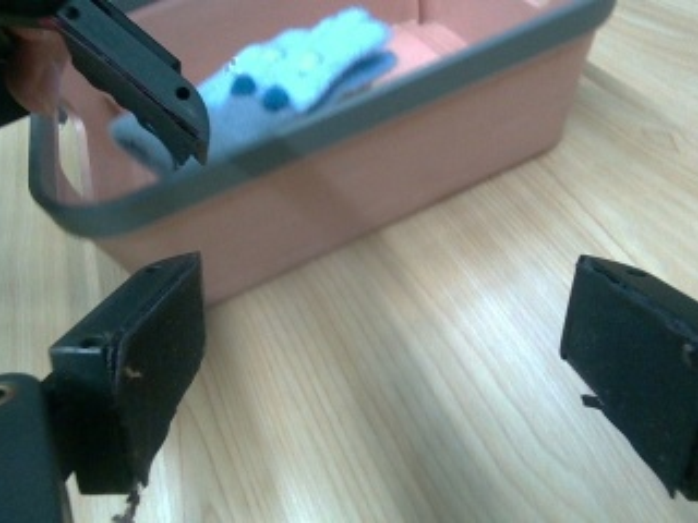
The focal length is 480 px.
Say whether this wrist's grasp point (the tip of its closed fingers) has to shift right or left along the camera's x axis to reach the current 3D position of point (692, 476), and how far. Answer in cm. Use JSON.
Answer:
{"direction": "right", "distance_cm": 4.2}

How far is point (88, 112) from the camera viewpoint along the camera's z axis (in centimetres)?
28.4

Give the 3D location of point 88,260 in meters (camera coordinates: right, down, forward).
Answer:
(-0.154, -0.001, 0.276)

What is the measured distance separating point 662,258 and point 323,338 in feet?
0.519

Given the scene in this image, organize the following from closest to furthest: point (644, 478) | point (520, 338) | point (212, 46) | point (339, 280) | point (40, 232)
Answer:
1. point (644, 478)
2. point (520, 338)
3. point (339, 280)
4. point (40, 232)
5. point (212, 46)

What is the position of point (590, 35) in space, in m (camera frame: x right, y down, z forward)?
(0.107, -0.100, 0.211)

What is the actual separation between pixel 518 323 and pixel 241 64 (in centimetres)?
18.1

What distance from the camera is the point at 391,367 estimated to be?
0.683ft

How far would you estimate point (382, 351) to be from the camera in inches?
8.40

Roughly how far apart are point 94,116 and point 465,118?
225 millimetres

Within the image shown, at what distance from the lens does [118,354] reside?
0.206ft

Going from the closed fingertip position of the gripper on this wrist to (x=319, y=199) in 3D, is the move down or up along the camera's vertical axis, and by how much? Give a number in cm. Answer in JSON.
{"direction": "up", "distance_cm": 3.4}

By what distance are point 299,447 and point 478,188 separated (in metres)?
0.161

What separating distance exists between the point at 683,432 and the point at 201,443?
18.2 cm

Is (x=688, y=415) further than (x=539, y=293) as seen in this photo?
No

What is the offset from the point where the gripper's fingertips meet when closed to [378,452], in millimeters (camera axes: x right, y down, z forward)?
(6, 69, 76)

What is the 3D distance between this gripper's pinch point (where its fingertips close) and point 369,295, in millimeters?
120

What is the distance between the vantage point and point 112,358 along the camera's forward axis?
62 mm

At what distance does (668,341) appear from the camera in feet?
0.231

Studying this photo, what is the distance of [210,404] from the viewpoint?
0.212 meters

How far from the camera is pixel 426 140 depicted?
21.4 cm

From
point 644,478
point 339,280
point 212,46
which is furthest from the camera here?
point 212,46

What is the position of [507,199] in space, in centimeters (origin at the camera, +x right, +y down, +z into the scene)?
(8.3, -3.3, 25.2)

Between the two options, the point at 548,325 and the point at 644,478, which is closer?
the point at 644,478

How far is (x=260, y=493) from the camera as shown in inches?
7.35

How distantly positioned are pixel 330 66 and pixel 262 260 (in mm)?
96
